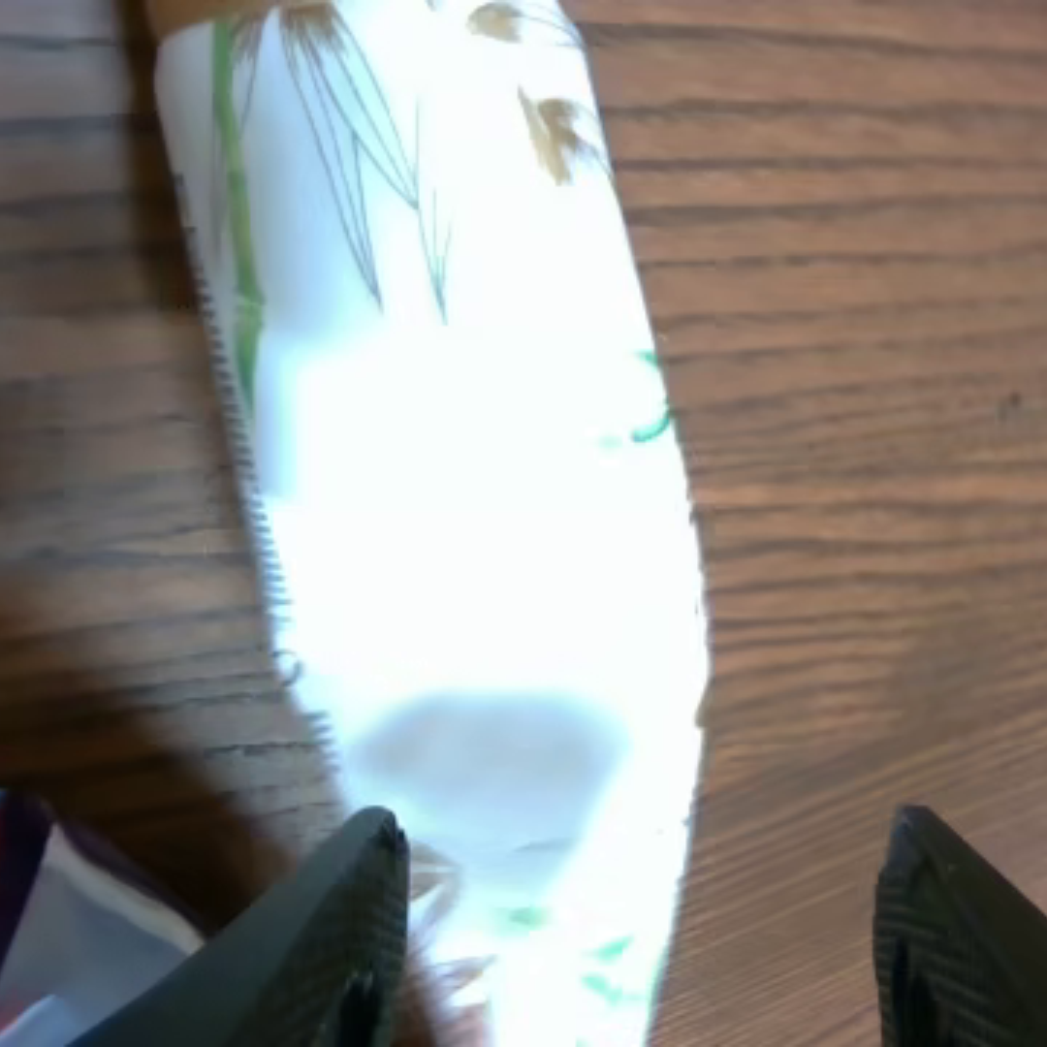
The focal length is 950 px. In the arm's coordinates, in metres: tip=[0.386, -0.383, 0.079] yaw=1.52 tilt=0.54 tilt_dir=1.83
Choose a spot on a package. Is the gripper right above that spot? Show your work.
Package: pixel (463, 478)
Going straight down, the gripper lands at: (472, 695)
Offset right in the picture ≈ -0.002 m
Offset up in the picture ≈ 0.032 m
Picture right, in the arm's axes = (cos(yaw), sin(yaw)) = (cos(1.52), sin(1.52)) = (0.051, 0.999)
Picture up, in the arm's axes = (-sin(yaw), cos(yaw)) = (-0.999, 0.051)
Move = offset right × picture right + offset up × picture up = -0.002 × (0.051, 0.999) + 0.032 × (-0.999, 0.051) = (-0.032, 0.000) m
New position = tip + move = (0.386, -0.383) + (-0.032, 0.000) = (0.354, -0.383) m
Distance to move = √((-0.032)² + 0.000²) = 0.032 m
Lined up (within 0.02 m)? 0.032 ≥ 0.02, so no
